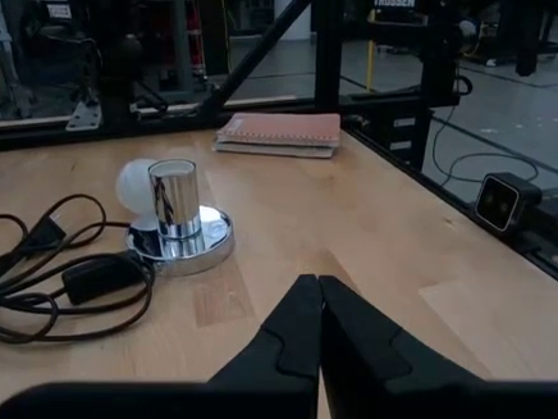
What's the distance between the socket near x=177, y=221 and point x=376, y=279?
a: 30.4 cm
b: 17.8 cm
b

the socket near x=177, y=221 or point x=14, y=96 nearer to camera
a: point x=14, y=96
b: the socket near x=177, y=221
b

Which is further off, point x=422, y=273 or the bulb near x=133, y=181?
a: point x=422, y=273
b: the bulb near x=133, y=181
b

need distance the bulb near x=133, y=181 to point x=54, y=140
a: 31.7 cm
b: 19.5 cm
a

If you stretched a string from point x=543, y=274 straight to point x=422, y=273, how long would it be?
a: 24.8 cm
b: 15.9 cm
c: 10.2 cm
c

I'm checking: point x=513, y=240 further than 20 cm from the camera?
a: Yes
b: No
a

Point x=376, y=279 or point x=54, y=140: which one is nearer the camera?
a: point x=376, y=279
b: point x=54, y=140
a

